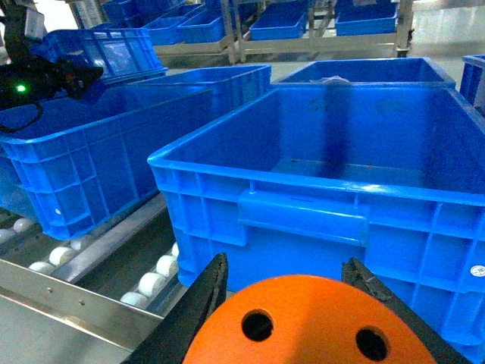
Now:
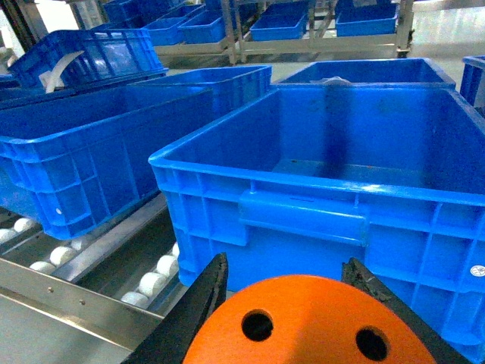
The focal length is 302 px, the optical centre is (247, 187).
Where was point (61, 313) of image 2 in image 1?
[60, 314]
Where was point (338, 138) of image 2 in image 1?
[338, 137]
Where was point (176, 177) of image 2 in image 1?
[175, 177]
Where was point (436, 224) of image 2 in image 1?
[436, 224]
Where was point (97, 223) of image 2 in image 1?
[96, 223]
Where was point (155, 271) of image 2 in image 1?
[155, 271]
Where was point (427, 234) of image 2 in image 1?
[426, 234]
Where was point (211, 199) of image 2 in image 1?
[211, 199]
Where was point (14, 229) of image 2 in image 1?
[13, 229]
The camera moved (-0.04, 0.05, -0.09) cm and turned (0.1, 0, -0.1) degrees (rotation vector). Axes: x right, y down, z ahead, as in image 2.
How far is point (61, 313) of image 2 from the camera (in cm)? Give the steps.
Match in image 1: (60, 314)
Lens distortion: small
Without the rotation = (60, 314) rotated by (-0.1, 0, 0.1) degrees = (60, 314)
Parallax in x = 60 - 61 = -1 px, too small to triangulate
Estimated depth ~ 42.1 cm
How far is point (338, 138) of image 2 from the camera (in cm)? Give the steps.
Match in image 1: (338, 137)
Lens distortion: small
Without the rotation = (338, 137) rotated by (-0.1, 0, 0.1) degrees = (338, 138)
Parallax in x = 338 - 338 = 0 px, too small to triangulate
Estimated depth ~ 64.7 cm
